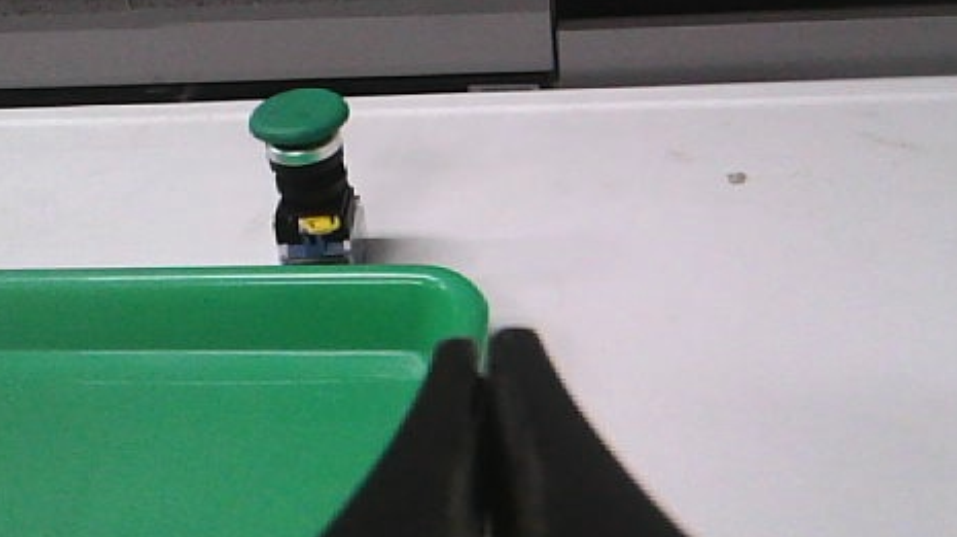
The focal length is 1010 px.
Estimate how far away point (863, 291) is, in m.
0.39
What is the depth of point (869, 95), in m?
0.52
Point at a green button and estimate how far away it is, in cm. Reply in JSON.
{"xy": [299, 118], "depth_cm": 38.8}
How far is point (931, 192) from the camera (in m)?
0.44
